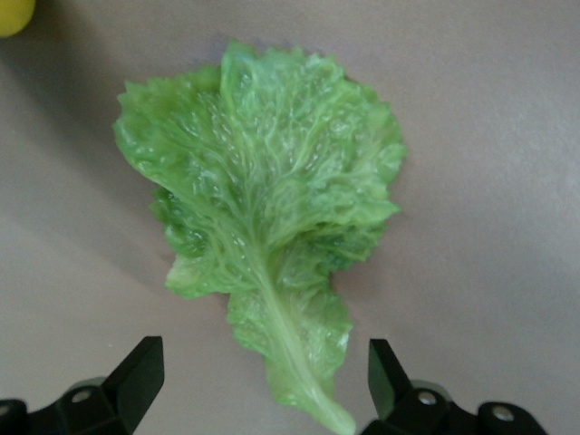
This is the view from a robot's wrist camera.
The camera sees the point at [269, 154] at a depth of 0.137m.
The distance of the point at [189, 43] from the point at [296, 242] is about 0.093m.
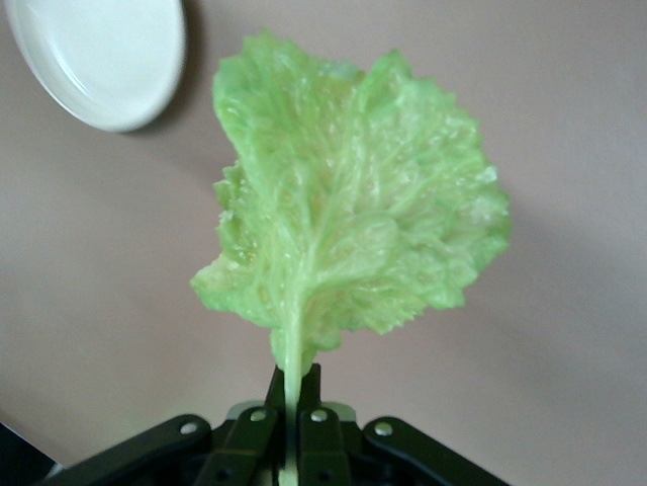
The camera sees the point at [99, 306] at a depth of 0.543m.
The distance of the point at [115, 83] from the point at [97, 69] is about 0.025m.
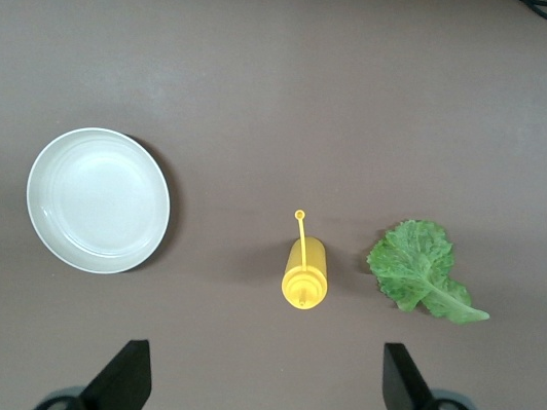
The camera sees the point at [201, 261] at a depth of 0.570m.
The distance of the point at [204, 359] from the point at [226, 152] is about 0.305m.
